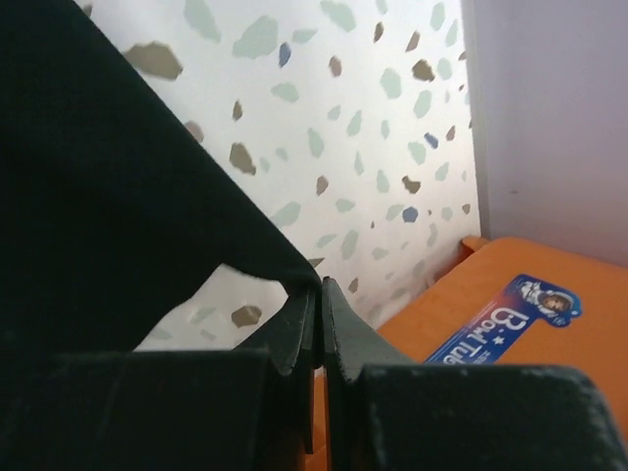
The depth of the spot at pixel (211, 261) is twenty centimetres.
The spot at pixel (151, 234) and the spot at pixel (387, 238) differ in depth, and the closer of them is the spot at pixel (151, 234).
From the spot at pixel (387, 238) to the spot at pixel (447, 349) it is nine centimetres.
